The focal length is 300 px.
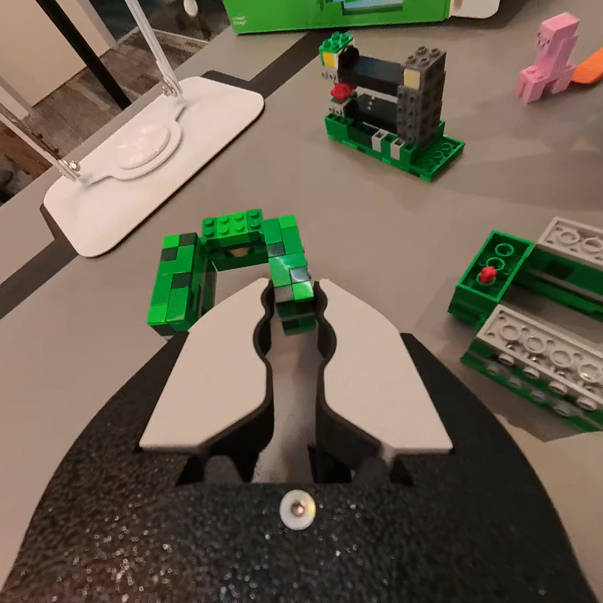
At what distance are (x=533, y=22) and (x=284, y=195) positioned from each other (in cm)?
23.5

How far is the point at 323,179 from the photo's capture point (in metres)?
0.220

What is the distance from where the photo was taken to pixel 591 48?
0.206 meters

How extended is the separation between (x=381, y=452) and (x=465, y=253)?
0.137 metres

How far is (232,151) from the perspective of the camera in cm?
26.8

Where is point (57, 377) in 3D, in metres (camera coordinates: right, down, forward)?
(-0.170, 0.053, 0.202)

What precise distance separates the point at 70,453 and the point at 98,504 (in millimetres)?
14

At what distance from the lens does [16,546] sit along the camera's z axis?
0.510ft

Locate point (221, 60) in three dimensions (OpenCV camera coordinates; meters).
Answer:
(-0.097, -0.293, 0.361)

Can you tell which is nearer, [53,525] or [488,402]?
[53,525]

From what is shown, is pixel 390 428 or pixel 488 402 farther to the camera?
pixel 488 402

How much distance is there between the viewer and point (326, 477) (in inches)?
5.23

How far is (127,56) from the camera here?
2499 millimetres

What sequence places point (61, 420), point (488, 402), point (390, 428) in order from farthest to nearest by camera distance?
point (61, 420) → point (488, 402) → point (390, 428)

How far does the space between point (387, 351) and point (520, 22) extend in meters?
0.315

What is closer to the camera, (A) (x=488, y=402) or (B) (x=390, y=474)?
(B) (x=390, y=474)

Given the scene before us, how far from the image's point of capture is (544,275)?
133 mm

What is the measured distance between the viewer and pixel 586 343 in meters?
0.128

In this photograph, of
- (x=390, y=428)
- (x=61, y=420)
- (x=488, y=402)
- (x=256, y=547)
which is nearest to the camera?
(x=256, y=547)

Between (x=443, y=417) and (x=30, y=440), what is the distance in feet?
0.800

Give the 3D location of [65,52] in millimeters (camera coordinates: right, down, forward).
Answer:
(-2033, -2150, 2529)

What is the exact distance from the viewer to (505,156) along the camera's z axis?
186 mm

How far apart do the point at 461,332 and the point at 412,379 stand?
8.3cm
